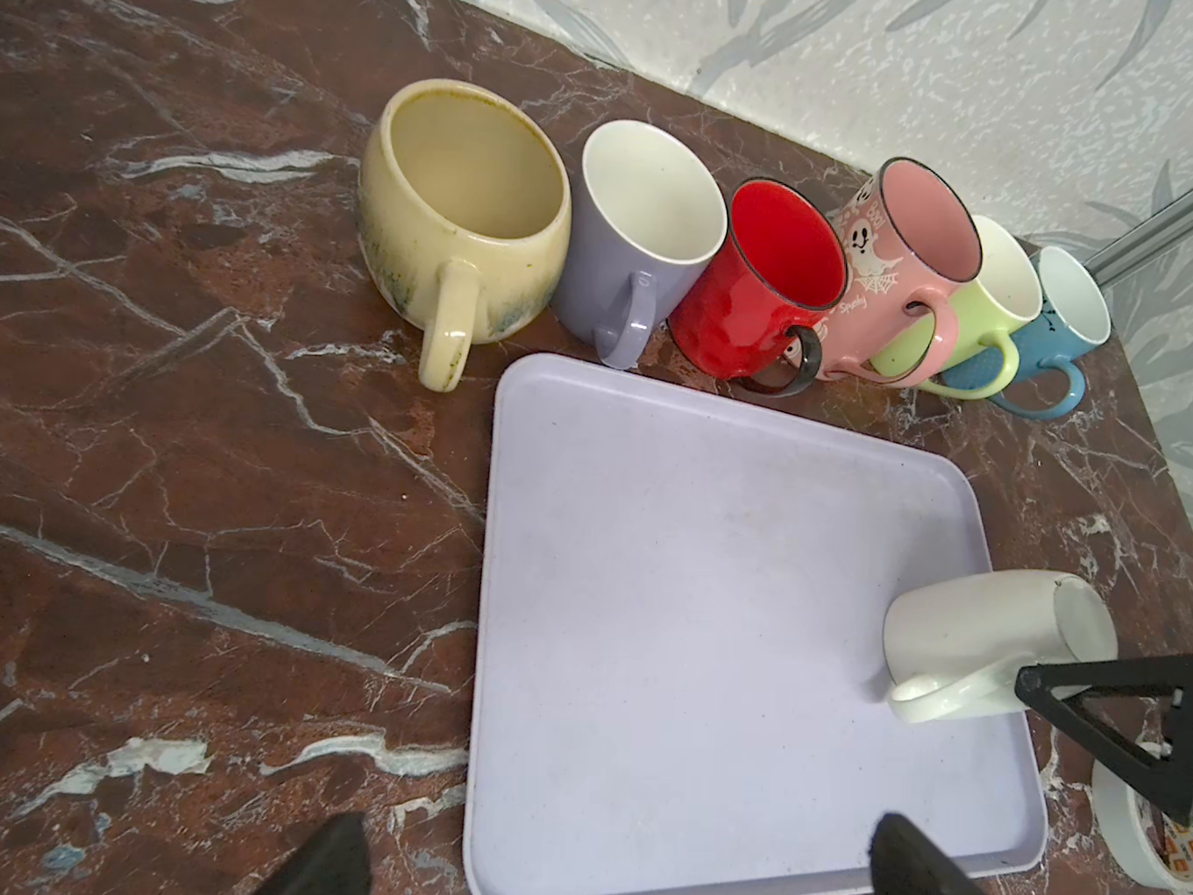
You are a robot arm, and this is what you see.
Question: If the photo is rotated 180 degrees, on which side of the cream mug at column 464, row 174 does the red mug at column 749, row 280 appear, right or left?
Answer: left

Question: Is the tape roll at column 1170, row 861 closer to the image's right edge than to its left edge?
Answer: yes

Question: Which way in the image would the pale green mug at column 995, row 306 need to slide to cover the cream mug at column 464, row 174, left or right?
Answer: left

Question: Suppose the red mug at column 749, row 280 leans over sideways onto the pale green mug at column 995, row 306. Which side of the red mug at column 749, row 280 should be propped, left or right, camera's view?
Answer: right

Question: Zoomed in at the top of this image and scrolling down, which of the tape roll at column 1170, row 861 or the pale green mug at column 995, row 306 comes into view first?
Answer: the pale green mug

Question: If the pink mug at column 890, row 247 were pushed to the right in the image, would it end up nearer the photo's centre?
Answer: no

